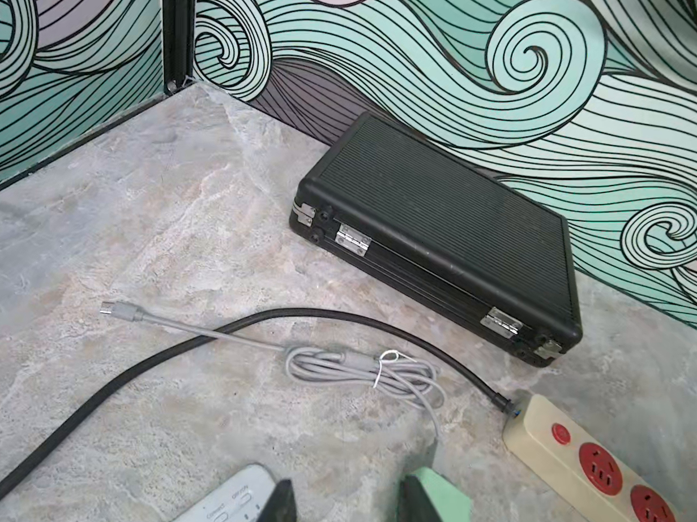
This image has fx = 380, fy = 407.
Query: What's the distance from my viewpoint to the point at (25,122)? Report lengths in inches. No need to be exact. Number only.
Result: 15
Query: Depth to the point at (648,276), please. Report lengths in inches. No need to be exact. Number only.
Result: 23
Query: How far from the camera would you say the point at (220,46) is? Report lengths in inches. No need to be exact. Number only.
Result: 22
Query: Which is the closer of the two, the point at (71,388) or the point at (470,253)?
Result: point at (71,388)
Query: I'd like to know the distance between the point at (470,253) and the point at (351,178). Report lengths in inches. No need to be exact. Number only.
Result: 5
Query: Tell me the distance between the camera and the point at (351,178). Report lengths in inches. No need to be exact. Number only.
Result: 15
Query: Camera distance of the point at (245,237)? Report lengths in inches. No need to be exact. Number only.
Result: 15
